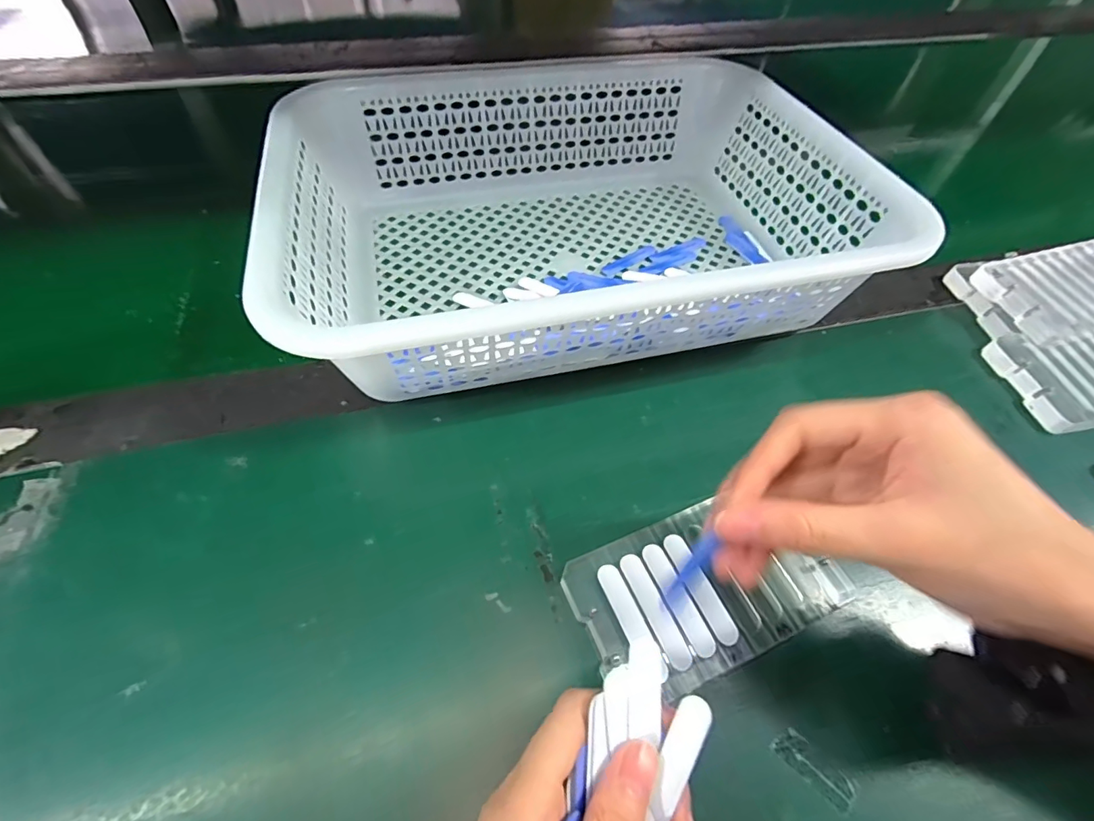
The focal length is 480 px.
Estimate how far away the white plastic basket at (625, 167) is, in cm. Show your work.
Opposite edges: (243, 270), (940, 212)
True span: about 46.9 cm
Apparent span = sqrt((940 - 243)^2 + (270 - 212)^2) = 699 px
Distance = focal length * true span / apparent span = 480 * 46.9 / 699 = 32.2 cm
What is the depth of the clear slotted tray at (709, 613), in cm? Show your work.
Opposite edges: (602, 675), (836, 563)
True span: about 12.0 cm
Apparent span = sqrt((836 - 602)^2 + (675 - 563)^2) = 259 px
Distance = focal length * true span / apparent span = 480 * 12.0 / 259 = 22.2 cm
